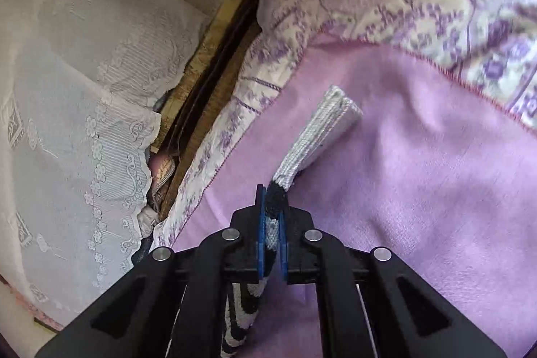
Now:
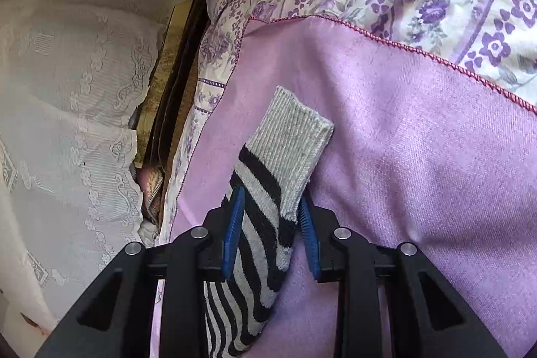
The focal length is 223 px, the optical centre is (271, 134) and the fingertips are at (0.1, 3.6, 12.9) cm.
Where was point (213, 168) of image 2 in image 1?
[257, 169]
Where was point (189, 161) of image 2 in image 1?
[226, 156]
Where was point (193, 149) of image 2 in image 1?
[234, 145]
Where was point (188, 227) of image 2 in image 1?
[216, 226]
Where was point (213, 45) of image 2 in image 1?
[268, 47]
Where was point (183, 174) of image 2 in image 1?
[215, 168]
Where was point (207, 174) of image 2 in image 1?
[249, 173]
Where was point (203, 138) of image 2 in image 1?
[249, 136]
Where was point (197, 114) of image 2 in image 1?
[244, 111]
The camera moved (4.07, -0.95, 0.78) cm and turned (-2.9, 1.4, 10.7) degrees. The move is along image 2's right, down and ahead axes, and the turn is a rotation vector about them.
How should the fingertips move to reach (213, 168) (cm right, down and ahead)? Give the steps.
In image 1: (257, 169)
Lens distortion: small
Without the rotation = (257, 169) rotated by (2.9, -1.4, -10.7) degrees = (257, 160)
Disparity in x = 257 - 213 = 44 px
Pixels from centre = 257 - 271 = -14 px
Depth = (focal length · move right - pixels from centre · move ahead) / disparity = (223 · 4.07 - (-14) · 0.78) / 44 = (907.61 - (-10.92)) / 44 = 918.53 / 44 = 20.9 cm
Right of the camera ≈ -5.7 cm
Down from the camera ≈ 3.3 cm
Offset = (right, down, depth) - fingertips = (-5.7, 3.3, 20.9) - (0.1, 3.6, 12.9) = (-5.8, -0.3, 8.0) cm
Between the fingers? no
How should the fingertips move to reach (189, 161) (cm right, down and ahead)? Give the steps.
In image 1: (226, 156)
Lens distortion: too large to triangulate
Depth ≈ 24.4 cm
Right of the camera ≈ -9.5 cm
Down from the camera ≈ 3.1 cm
Offset = (right, down, depth) - fingertips = (-9.5, 3.1, 24.4) - (0.1, 3.6, 12.9) = (-9.6, -0.5, 11.5) cm
Between the fingers? no
